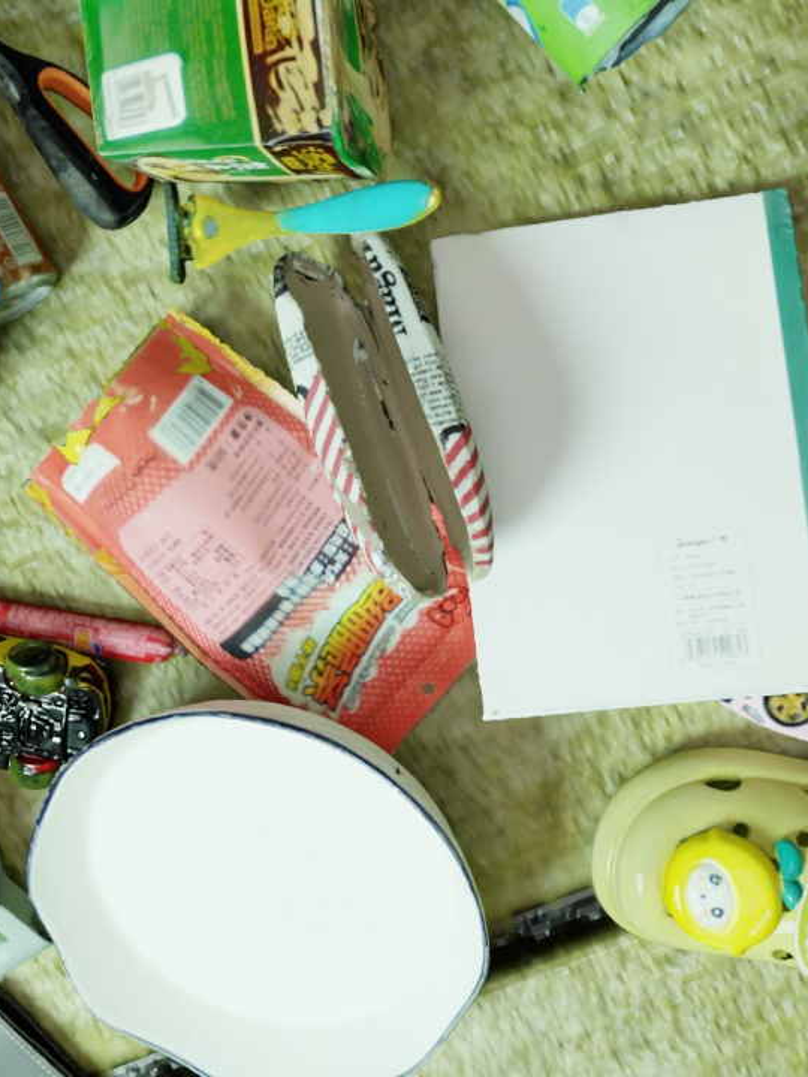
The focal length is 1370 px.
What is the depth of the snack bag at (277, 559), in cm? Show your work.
Edge pixels: (105, 386), (433, 706)
Physical span parallel to the image plane ≈ 20.3 cm
Span in pixels = √((433 - 105)² + (706 - 386)²) = 458 px
Distance = focal length × physical span / span in pixels = 1370 × 20.3 / 458 = 60.7 cm
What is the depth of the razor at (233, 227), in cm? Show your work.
Edge pixels: (166, 213), (437, 208)
Physical span parallel to the image plane ≈ 10.9 cm
Span in pixels = √((437 - 166)² + (213 - 208)²) = 271 px
Distance = focal length × physical span / span in pixels = 1370 × 10.9 / 271 = 55.1 cm
